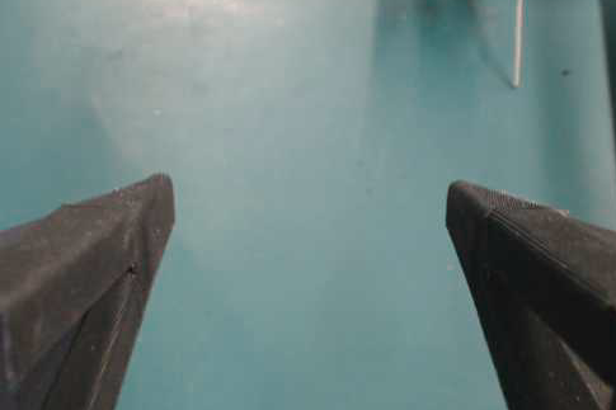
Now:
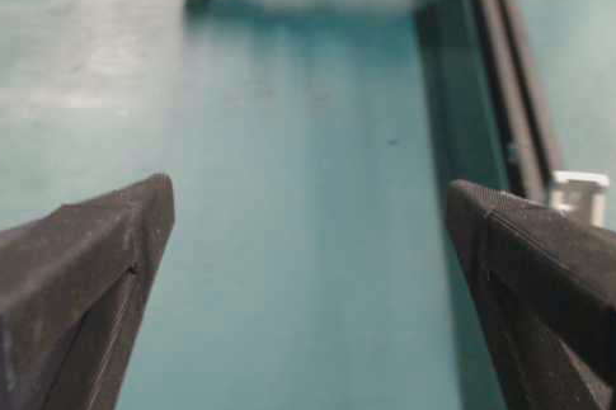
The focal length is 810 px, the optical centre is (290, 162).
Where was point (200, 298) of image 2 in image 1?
[358, 223]
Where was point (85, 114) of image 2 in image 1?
[243, 21]
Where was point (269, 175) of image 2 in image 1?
[431, 99]
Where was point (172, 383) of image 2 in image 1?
[330, 307]
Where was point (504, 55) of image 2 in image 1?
out of view
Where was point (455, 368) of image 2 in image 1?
out of view
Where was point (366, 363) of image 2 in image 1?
hidden
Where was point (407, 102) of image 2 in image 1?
[579, 28]
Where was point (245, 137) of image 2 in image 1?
[406, 56]
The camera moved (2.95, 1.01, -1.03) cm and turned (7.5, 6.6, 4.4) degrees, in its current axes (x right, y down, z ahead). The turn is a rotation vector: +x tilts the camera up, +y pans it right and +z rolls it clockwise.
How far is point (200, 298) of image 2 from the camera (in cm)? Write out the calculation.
Match in image 1: (358, 223)
Lens distortion: small
Corrected for the turn = (358, 223) rotated by (-7.5, -6.6, -4.4) degrees = (274, 329)
Shift in x = 274 − 200 = 74 px
Pixels from centre = 274 − 290 = -16 px
Depth = (focal length × move right − pixels from centre × move ahead) / shift = (810 × 2.95 − (-16) × (-1.03)) / 74 = (2389.5 − 16.48) / 74 = 2373.02 / 74 = 32.1 cm
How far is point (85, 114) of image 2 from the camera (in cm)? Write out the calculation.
Match in image 1: (243, 21)
Lens distortion: small
Corrected for the turn = (243, 21) rotated by (-7.5, -6.6, -4.4) degrees = (143, 135)
Shift in x = 143 − 85 = 58 px
Pixels from centre = 143 − 290 = -147 px
Depth = (focal length × move right − pixels from centre × move ahead) / shift = (810 × 2.95 − (-147) × (-1.03)) / 58 = (2389.5 − 151.41) / 58 = 2238.09 / 58 = 38.6 cm
